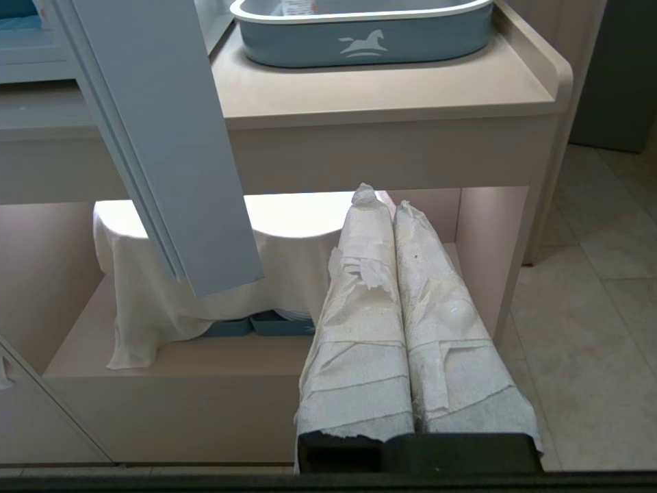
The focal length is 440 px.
Out of the door at (187, 205) and pixel (165, 426), closest to the camera is the door at (187, 205).
The estimated depth of pixel (38, 384) from the camera is 87 centimetres.
Between pixel (149, 306) and pixel (48, 171), the one more in the foreground is pixel (48, 171).
